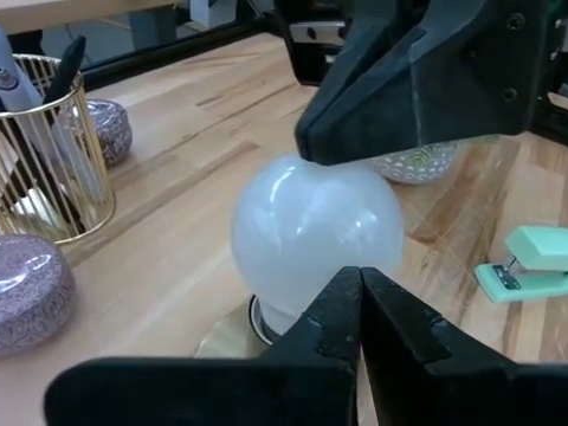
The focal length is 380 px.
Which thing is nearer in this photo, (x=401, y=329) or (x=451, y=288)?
(x=401, y=329)

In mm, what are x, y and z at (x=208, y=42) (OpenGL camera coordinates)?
(-102, 234, -532)

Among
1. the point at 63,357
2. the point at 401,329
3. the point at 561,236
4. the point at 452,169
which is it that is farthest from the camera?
the point at 452,169

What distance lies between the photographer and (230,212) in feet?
0.999

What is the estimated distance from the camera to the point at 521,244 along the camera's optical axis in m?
0.245

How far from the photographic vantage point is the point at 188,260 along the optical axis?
0.266 meters

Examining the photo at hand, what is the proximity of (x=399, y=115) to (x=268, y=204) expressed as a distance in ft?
0.173

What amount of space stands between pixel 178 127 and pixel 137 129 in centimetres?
3.7

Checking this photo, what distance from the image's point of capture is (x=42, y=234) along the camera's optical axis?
0.867ft

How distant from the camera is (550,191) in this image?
1.228ft

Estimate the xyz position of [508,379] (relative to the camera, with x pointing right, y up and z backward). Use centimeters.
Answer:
(2.1, -1.5, -3.4)

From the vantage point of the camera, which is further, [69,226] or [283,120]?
[283,120]

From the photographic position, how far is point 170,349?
0.219 metres

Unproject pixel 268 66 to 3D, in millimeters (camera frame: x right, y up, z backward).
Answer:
(-21, 195, -515)

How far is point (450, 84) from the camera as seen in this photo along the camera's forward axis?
0.122 m

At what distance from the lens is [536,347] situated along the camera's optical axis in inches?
9.41

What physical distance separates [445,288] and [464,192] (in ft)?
0.420

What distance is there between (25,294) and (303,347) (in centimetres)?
19.1

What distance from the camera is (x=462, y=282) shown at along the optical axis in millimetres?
274

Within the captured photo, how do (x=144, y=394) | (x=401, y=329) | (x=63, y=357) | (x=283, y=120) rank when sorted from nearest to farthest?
(x=144, y=394), (x=401, y=329), (x=63, y=357), (x=283, y=120)

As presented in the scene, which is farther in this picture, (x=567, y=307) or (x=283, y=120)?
(x=283, y=120)

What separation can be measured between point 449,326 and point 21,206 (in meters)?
0.269

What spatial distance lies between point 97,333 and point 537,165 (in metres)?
0.450
